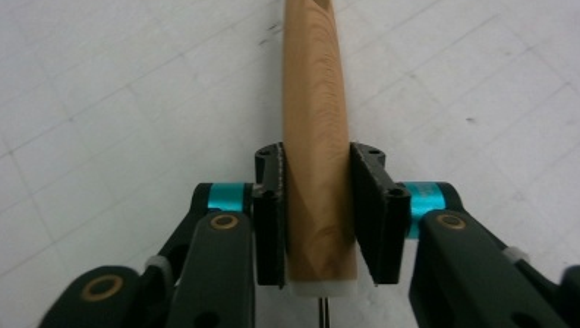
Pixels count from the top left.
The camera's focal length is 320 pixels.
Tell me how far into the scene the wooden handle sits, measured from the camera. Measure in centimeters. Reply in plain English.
Maybe 9.2 cm.

